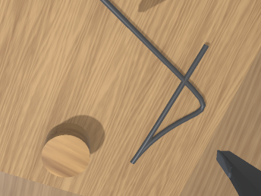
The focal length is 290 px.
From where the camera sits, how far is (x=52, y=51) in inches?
10.00

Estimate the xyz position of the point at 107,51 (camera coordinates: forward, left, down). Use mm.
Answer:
(260, 20, -41)

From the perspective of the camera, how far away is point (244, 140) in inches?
12.23

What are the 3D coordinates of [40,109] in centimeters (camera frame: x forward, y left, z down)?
(27.0, 8.4, 1.0)

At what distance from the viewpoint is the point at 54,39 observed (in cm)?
25.1

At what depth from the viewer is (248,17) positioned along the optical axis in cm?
26.6

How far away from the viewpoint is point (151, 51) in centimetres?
26.5

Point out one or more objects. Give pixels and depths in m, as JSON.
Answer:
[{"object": "cylinder", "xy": [66, 150], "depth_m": 0.260}]

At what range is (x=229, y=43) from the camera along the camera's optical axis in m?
0.272

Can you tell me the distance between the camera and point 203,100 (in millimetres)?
284

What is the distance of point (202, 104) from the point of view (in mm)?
284
